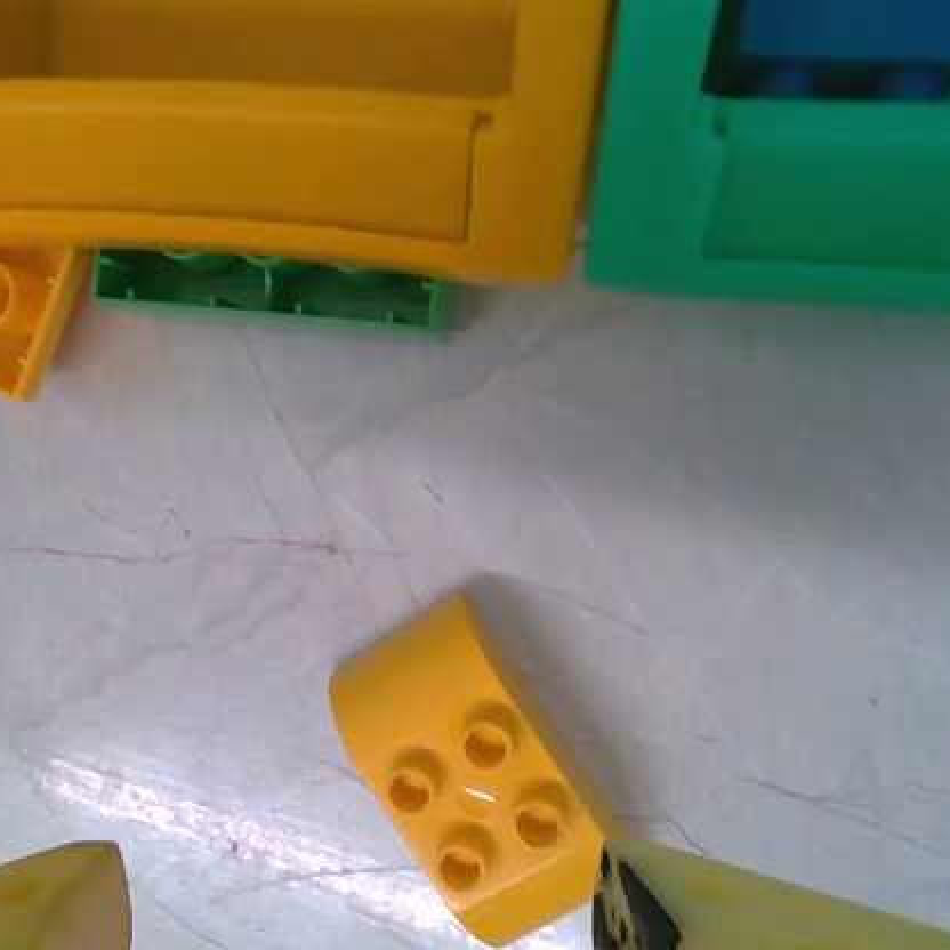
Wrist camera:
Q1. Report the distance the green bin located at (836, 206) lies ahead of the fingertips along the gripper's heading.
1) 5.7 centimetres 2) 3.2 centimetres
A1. 1

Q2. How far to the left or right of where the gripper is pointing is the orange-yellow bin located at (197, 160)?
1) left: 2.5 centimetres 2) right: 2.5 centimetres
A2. 1

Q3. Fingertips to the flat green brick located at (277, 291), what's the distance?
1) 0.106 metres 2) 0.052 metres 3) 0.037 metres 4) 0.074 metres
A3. 1

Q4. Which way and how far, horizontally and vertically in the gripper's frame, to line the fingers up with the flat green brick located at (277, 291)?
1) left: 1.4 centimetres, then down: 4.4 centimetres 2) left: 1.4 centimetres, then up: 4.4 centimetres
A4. 2

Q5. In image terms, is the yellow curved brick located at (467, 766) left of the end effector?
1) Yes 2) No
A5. 2

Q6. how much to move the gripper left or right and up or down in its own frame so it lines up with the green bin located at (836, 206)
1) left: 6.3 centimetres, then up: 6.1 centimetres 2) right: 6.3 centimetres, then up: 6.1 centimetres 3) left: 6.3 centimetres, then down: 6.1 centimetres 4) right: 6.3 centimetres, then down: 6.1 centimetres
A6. 2

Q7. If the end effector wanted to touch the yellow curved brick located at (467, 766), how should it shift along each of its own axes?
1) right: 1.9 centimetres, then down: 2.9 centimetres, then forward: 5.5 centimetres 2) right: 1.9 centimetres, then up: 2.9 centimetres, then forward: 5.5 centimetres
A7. 1

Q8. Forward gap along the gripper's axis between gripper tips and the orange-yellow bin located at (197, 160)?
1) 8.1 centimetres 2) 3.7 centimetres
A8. 1

